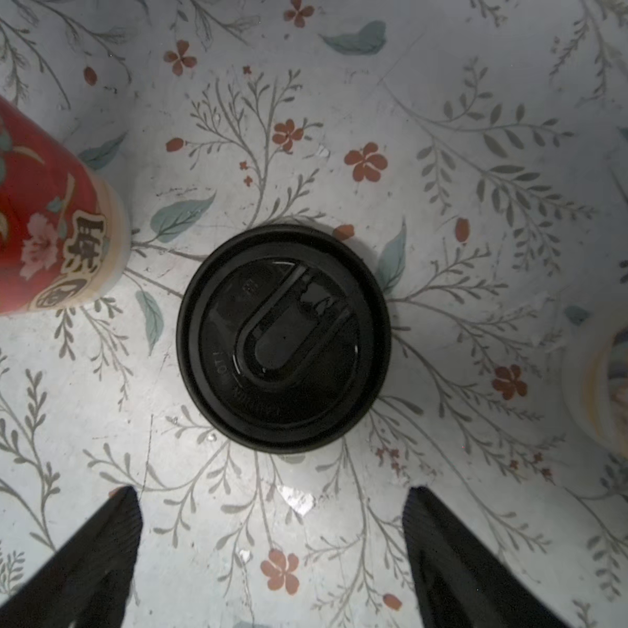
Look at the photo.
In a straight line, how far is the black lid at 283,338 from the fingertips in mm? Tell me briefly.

The black lid at 283,338 is 56 mm away.

